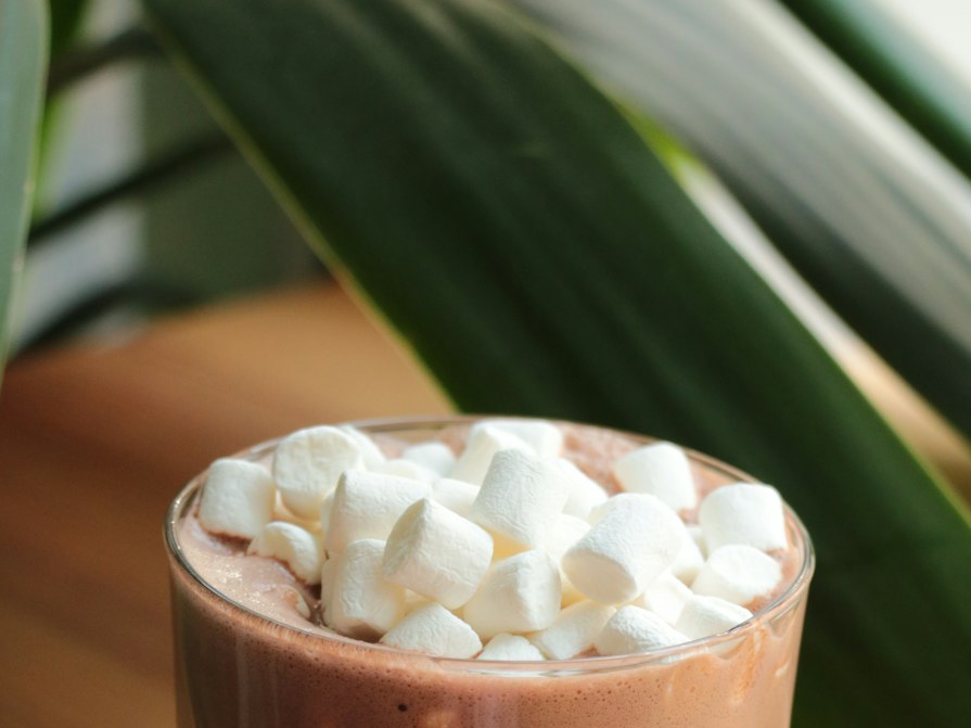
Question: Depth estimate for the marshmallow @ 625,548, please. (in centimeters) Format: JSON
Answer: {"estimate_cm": 33.8}

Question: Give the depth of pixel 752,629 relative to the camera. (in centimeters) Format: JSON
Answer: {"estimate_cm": 34.1}

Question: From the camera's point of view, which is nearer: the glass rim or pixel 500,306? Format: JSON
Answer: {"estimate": "glass rim"}

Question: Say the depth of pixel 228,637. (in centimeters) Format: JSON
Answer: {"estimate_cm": 33.9}

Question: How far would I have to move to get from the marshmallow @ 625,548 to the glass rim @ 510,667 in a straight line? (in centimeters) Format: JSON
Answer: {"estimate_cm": 2.5}

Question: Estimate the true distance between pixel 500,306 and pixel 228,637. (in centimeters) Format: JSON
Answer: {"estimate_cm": 11.6}

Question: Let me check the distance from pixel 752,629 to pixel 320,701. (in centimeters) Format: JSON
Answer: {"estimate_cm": 5.8}

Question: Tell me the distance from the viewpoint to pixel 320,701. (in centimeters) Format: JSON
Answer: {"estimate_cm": 33.2}

